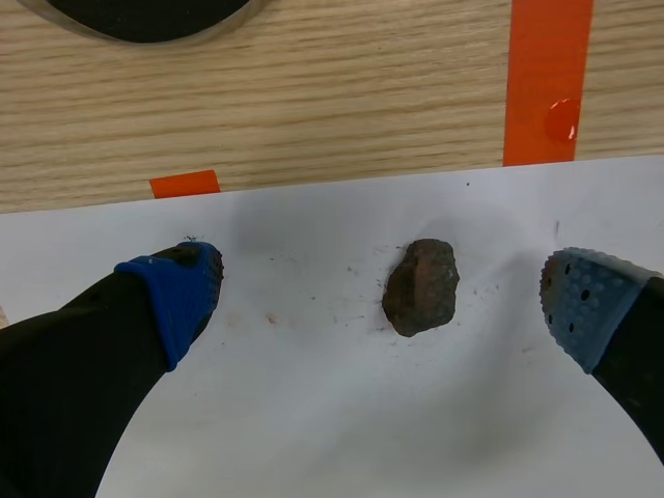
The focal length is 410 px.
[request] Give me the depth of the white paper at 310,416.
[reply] 152 mm
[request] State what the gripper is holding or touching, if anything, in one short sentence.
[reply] The gripper is not holding anything.
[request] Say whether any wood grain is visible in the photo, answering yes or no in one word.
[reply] Yes
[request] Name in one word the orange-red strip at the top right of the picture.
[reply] Tape
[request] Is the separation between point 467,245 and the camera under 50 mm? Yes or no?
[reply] no
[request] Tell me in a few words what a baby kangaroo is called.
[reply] A joey
